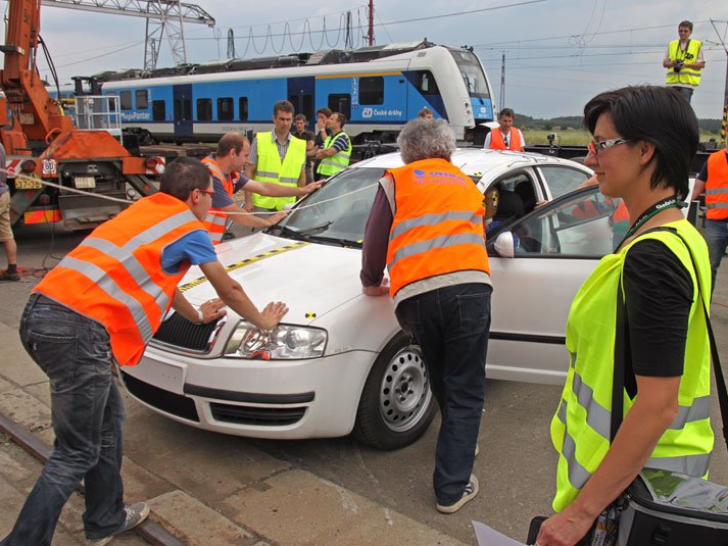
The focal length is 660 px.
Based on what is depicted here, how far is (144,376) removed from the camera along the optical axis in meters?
3.59

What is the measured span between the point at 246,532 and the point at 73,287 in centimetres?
133

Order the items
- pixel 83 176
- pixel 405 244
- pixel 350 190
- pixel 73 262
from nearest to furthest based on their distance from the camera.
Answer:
pixel 73 262 → pixel 405 244 → pixel 350 190 → pixel 83 176

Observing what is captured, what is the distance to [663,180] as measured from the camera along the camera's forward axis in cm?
147

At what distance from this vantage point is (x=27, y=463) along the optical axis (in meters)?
3.74

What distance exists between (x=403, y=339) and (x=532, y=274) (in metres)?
0.91

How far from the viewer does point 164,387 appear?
350 centimetres

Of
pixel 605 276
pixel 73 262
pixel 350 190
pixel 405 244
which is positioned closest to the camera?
pixel 605 276

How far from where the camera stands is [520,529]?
10.3 feet

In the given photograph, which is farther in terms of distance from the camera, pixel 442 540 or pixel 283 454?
pixel 283 454

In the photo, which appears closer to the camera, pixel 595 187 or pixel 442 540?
pixel 442 540

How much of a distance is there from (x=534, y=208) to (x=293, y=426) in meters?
2.32

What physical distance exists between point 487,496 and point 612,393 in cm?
221

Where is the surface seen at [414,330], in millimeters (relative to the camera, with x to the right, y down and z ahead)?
(245, 279, 3228)

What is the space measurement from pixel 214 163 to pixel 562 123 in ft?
72.5

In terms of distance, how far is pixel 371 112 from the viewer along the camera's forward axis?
67.3 feet

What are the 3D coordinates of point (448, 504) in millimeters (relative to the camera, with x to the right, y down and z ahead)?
(417, 1140, 3250)

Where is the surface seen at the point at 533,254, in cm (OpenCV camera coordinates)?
(104, -11, 406)

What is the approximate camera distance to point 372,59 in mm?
21014

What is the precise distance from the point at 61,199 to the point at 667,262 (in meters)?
9.46

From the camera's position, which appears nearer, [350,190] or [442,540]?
[442,540]

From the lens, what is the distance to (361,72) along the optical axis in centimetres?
2058

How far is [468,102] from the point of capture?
64.1ft
